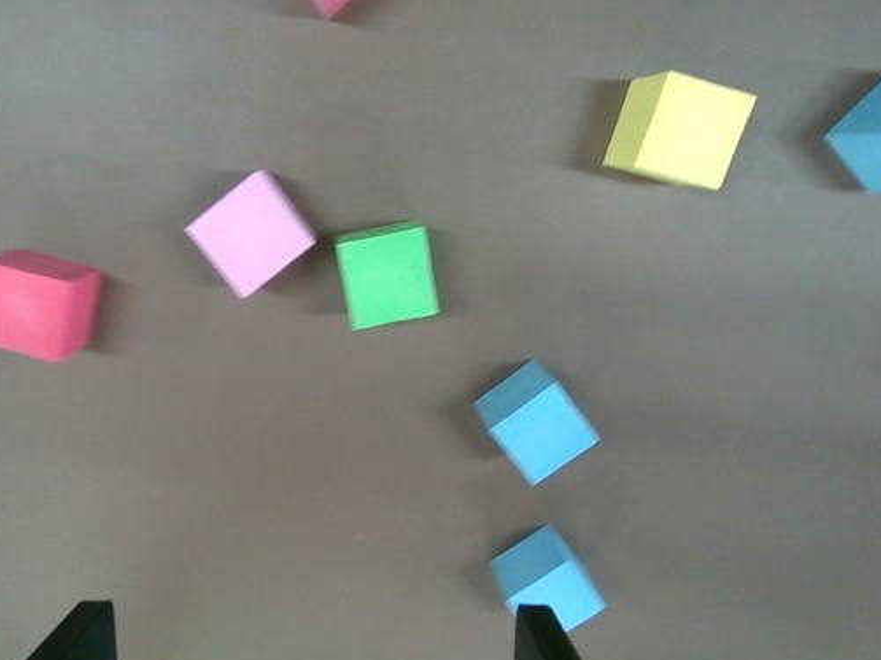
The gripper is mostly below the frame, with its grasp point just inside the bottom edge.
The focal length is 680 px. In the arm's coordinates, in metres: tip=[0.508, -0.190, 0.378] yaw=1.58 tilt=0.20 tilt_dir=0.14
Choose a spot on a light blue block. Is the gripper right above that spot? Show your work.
Light blue block: at (529, 414)
Spot straight below the gripper: (330, 324)
Gap right in the image ≈ 0.146 m
Gap up in the image ≈ -0.059 m
Image right, in the arm's axes = (cos(yaw), sin(yaw)) = (cos(1.58), sin(1.58)) = (-0.009, 1.000)
Image up, in the arm's axes = (-sin(yaw), cos(yaw)) = (-1.000, -0.009)
Move = gap right × image right + gap up × image up = 0.146 × (-0.009, 1.000) + (-0.059) × (-1.000, -0.009) = (0.058, 0.147) m
Goal = tip + move = (0.508, -0.190) + (0.058, 0.147) = (0.566, -0.043) m
Distance to move = √(0.058² + 0.147²) = 0.158 m
Lined up (within 0.02 m)? 0.158 ≥ 0.02, so no
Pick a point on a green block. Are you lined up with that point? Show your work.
Green block: at (384, 263)
Spot straight below the gripper: (330, 324)
Gap right in the image ≈ 0.038 m
Gap up in the image ≈ 0.054 m
Image right, in the arm's axes = (cos(yaw), sin(yaw)) = (cos(1.58), sin(1.58)) = (-0.009, 1.000)
Image up, in the arm's axes = (-sin(yaw), cos(yaw)) = (-1.000, -0.009)
Move = gap right × image right + gap up × image up = 0.038 × (-0.009, 1.000) + 0.054 × (-1.000, -0.009) = (-0.054, 0.038) m
Goal = tip + move = (0.508, -0.190) + (-0.054, 0.038) = (0.454, -0.152) m
Distance to move = √((-0.054)² + 0.038²) = 0.066 m
Lined up (within 0.02 m)? 0.066 ≥ 0.02, so no
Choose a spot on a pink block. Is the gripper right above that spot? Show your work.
Pink block: at (34, 298)
Spot straight below the gripper: (330, 324)
Gap right in the image ≈ -0.205 m
Gap up in the image ≈ 0.035 m
Image right, in the arm's axes = (cos(yaw), sin(yaw)) = (cos(1.58), sin(1.58)) = (-0.009, 1.000)
Image up, in the arm's axes = (-sin(yaw), cos(yaw)) = (-1.000, -0.009)
Move = gap right × image right + gap up × image up = -0.205 × (-0.009, 1.000) + 0.035 × (-1.000, -0.009) = (-0.033, -0.205) m
Goal = tip + move = (0.508, -0.190) + (-0.033, -0.205) = (0.475, -0.395) m
Distance to move = √((-0.033)² + (-0.205)²) = 0.208 m
Lined up (within 0.02 m)? 0.208 ≥ 0.02, so no
